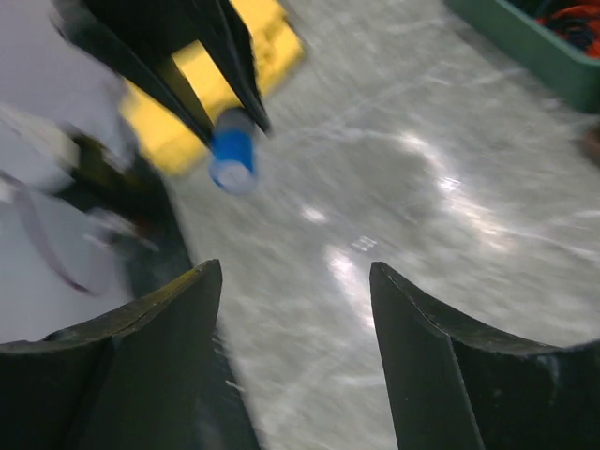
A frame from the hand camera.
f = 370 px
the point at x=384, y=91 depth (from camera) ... 41.1cm
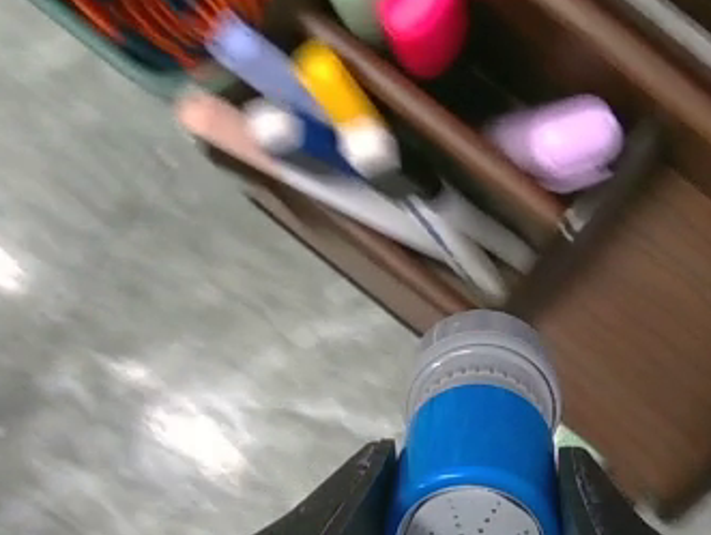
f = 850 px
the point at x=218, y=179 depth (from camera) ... 36.6cm
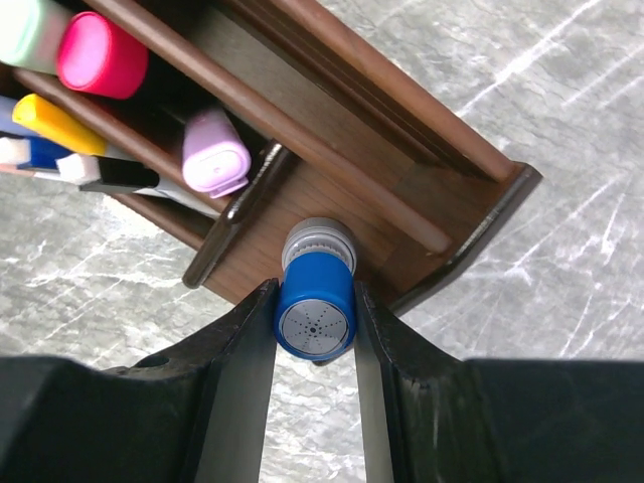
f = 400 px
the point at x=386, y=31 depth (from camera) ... 24.7cm
